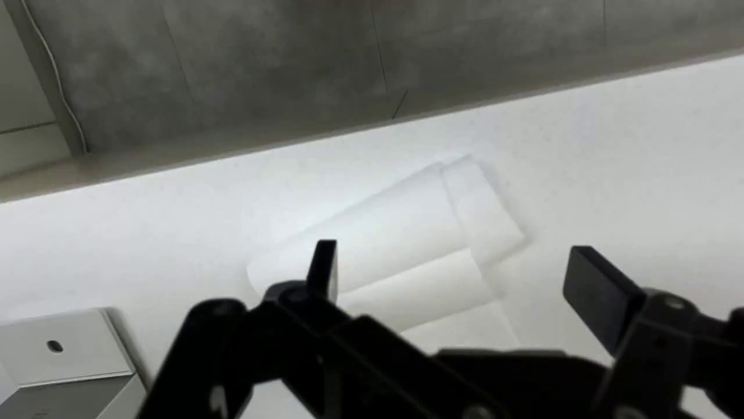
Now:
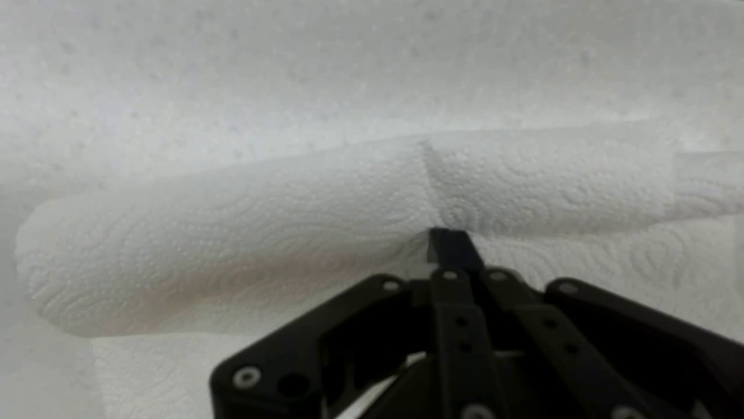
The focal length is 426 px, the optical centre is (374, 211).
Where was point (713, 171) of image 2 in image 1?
[469, 168]
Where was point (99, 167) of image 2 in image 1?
[267, 245]
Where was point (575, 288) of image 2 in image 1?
on the gripper
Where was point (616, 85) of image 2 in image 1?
[421, 153]
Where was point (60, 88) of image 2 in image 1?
[248, 223]
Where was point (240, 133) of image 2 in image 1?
[307, 216]
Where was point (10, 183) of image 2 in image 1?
[240, 261]
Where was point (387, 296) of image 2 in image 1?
on the gripper
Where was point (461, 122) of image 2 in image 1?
[376, 185]
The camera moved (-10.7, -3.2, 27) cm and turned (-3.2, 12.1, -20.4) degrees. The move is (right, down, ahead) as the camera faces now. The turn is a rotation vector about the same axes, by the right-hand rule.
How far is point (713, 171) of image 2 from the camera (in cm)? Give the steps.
In image 1: (469, 168)
Lens distortion: small
Corrected for the turn = (469, 168) rotated by (3.2, -12.1, 20.4) degrees = (392, 165)
Shift in x = 392 − 713 = -321 px
Pixels from centre = 392 − 374 = 18 px
Depth = (focal length × move right − pixels from centre × move ahead) / shift = (426 × (-10.7) − 18 × 27) / (-321) = (-4558.2 − 486) / (-321) = -5044.2 / (-321) = 15.7 cm
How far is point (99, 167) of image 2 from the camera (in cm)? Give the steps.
In image 1: (267, 245)
Lens distortion: small
Corrected for the turn = (267, 245) rotated by (3.2, -12.1, 20.4) degrees = (165, 164)
Shift in x = 165 − 99 = 66 px
Pixels from centre = 165 − 374 = -209 px
Depth = (focal length × move right − pixels from centre × move ahead) / shift = (426 × (-10.7) − (-209) × 27) / 66 = (-4558.2 − (-5643)) / 66 = 1084.8 / 66 = 16.4 cm
